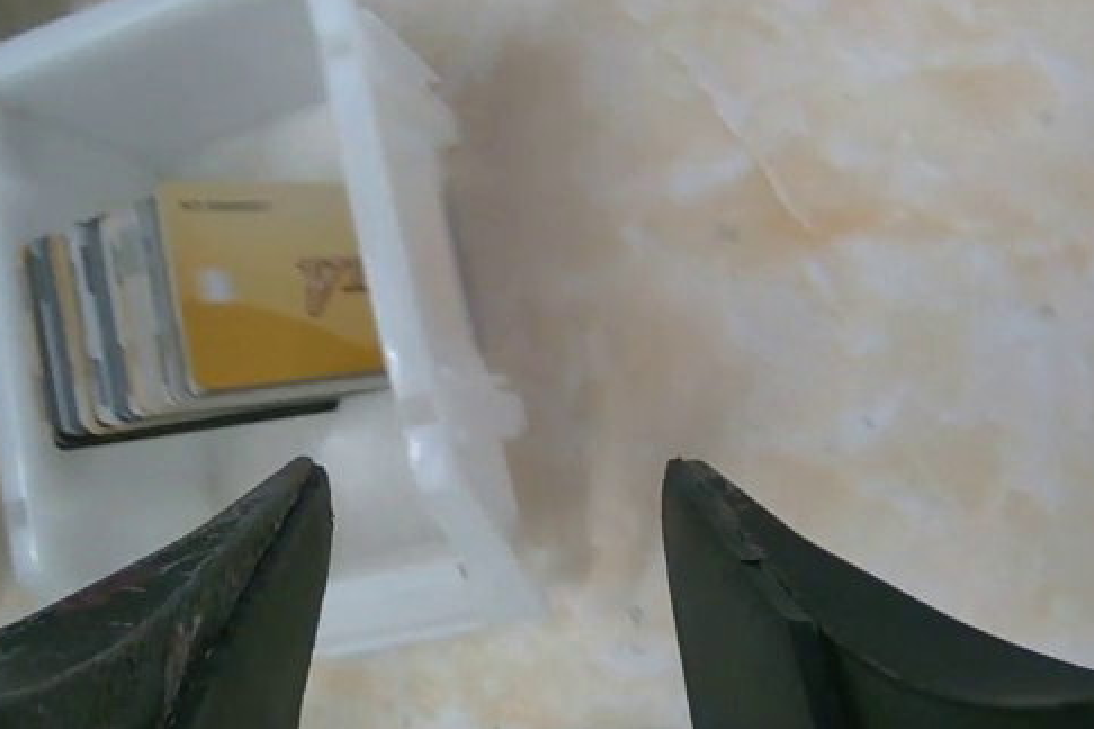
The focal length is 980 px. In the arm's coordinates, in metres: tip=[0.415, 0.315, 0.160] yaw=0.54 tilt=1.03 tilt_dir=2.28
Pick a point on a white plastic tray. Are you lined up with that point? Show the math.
White plastic tray: pixel (223, 75)
Where the gripper would land if it went straight down: (631, 477)
Offset right in the picture ~ -0.112 m
Offset up in the picture ~ 0.115 m
Picture right, in the arm's axes = (cos(yaw), sin(yaw)) = (cos(0.54), sin(0.54)) = (0.858, 0.514)
Picture up, in the arm's axes = (-sin(yaw), cos(yaw)) = (-0.514, 0.858)
Move = offset right * picture right + offset up * picture up = -0.112 * (0.858, 0.514) + 0.115 * (-0.514, 0.858) = (-0.155, 0.041) m
Goal = tip + move = (0.415, 0.315) + (-0.155, 0.041) = (0.260, 0.356) m
Distance to move = sqrt((-0.155)**2 + 0.041**2) = 0.160 m
Lined up (within 0.02 m)? 0.160 >= 0.02, so no
